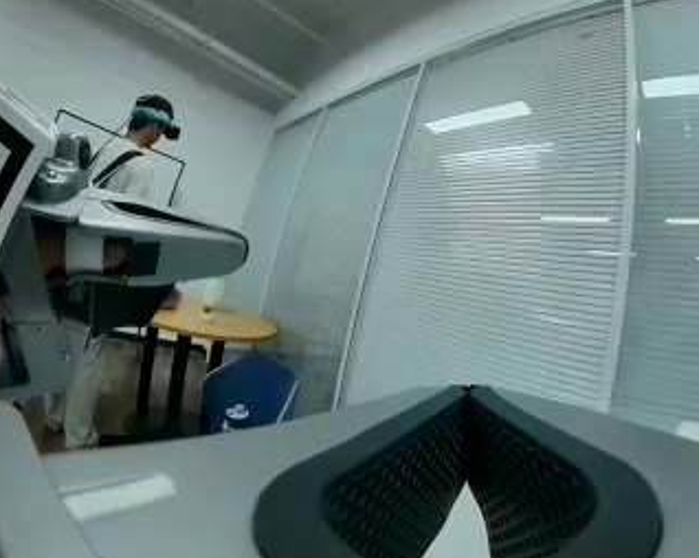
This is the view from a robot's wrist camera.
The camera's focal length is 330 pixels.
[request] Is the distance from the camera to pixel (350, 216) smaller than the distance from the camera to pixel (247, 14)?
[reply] Yes.
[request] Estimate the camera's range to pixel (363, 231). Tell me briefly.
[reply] Close to 1.63 m.
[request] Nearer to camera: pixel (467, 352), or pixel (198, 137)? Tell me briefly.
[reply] Pixel (467, 352) is closer to the camera.
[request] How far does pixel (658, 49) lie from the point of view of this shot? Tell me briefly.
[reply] 0.57 m or so.
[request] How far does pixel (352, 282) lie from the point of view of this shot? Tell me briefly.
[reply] About 1.62 m.
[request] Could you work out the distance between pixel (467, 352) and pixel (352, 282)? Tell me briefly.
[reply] I'd say 0.73 m.
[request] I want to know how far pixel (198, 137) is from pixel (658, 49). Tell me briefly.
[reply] ~3.57 m
